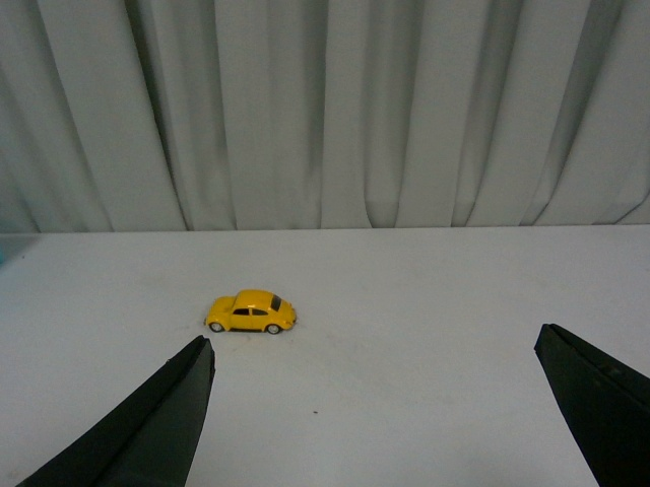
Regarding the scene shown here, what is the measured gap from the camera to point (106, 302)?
55.2cm

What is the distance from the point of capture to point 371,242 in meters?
0.669

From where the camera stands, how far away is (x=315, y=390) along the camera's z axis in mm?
408

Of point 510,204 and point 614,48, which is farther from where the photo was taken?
point 510,204

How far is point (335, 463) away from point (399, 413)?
0.079 m

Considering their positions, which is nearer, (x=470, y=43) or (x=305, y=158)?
(x=470, y=43)

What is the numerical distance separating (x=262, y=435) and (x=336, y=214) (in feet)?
1.105

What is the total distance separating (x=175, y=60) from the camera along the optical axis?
0.521m

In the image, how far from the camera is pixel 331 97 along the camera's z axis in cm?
53.3

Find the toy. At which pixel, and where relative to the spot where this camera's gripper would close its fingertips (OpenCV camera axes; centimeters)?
[251,311], offset (-8.9, 4.7, 34.3)

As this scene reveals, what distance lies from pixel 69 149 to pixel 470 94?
22.47 inches

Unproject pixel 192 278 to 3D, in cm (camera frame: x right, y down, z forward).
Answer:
(-19.9, 4.5, 60.6)

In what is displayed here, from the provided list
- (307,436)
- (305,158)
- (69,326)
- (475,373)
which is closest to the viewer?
(307,436)

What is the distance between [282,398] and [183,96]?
1.351ft

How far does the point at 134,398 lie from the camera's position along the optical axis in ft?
0.257

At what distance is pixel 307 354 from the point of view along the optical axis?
450 mm

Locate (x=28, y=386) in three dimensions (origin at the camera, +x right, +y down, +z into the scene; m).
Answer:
(-0.309, 0.144, 0.417)

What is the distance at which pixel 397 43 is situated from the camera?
52.0 cm
